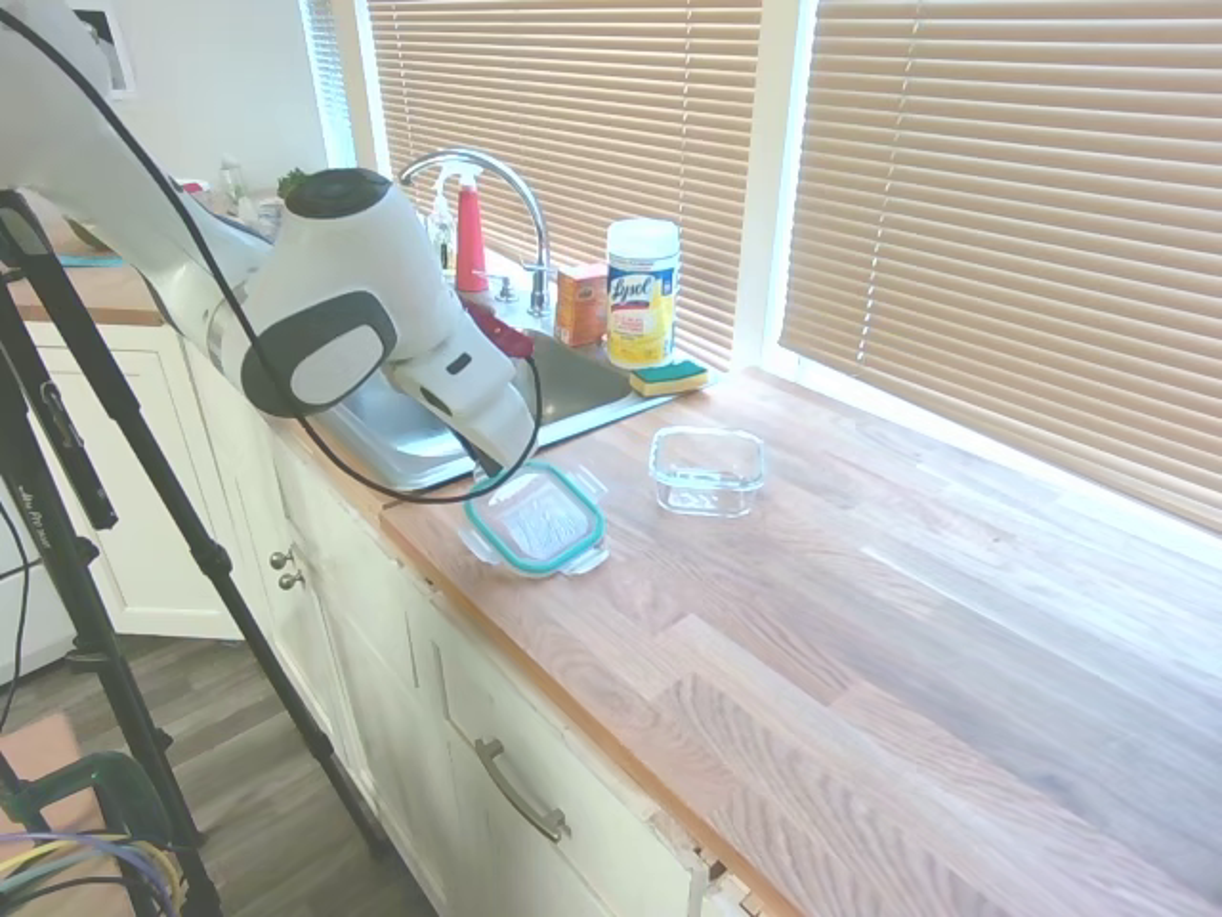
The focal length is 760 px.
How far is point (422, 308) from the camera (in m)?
0.570
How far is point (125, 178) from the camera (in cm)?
47.7
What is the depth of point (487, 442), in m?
0.623
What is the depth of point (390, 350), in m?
0.550
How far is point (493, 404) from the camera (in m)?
0.619
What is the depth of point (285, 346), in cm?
49.6
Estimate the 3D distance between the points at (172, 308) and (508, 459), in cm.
27.3
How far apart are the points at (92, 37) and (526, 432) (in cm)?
38.1
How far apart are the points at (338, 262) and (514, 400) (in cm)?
17.7
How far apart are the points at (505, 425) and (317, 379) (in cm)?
15.8
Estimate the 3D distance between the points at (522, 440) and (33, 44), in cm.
39.9
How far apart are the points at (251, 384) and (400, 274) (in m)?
0.126
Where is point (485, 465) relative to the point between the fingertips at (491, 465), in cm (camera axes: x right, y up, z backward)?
-0.2, 0.0, 2.4
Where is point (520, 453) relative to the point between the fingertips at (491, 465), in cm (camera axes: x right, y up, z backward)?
4.8, 1.1, 14.5
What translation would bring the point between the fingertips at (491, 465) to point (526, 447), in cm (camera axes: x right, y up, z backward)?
5.2, 1.6, 14.4
